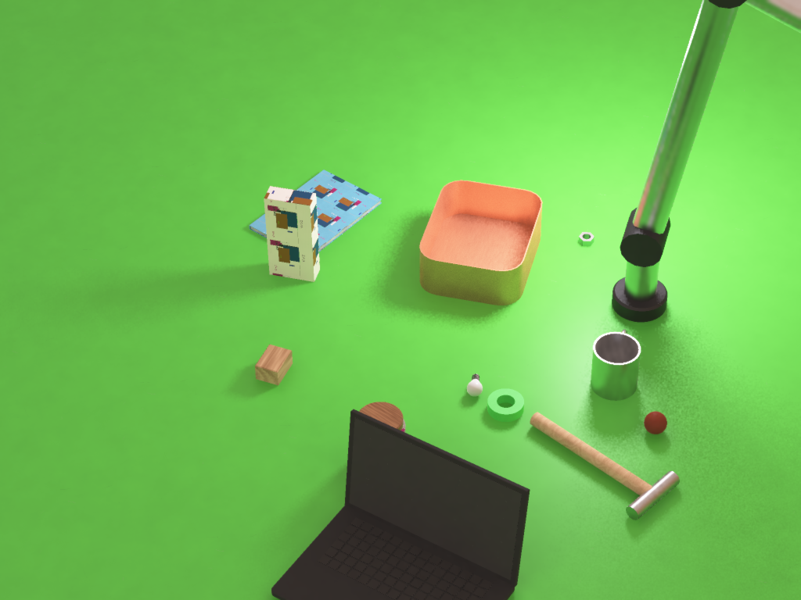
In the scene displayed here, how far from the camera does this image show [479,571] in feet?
10.43

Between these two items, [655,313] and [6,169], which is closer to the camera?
[655,313]

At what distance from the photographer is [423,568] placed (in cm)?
318.5

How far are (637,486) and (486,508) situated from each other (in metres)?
0.32

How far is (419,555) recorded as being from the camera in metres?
3.21

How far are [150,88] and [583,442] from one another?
1.36 meters

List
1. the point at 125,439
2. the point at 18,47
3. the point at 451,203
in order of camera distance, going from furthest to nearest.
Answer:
the point at 18,47, the point at 451,203, the point at 125,439

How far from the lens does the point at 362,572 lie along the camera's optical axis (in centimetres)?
318.2

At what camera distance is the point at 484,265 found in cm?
374.8

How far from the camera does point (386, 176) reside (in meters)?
3.96

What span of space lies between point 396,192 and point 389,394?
565 millimetres

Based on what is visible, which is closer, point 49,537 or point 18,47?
point 49,537

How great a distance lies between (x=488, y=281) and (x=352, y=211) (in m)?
0.37

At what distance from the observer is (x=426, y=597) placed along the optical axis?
3142mm

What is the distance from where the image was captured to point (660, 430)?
339.8 centimetres

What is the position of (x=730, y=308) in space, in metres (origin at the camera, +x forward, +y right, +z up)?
(3.654, 0.608, -0.017)

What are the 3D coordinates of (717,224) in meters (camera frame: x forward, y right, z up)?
(3.833, 0.614, 0.146)
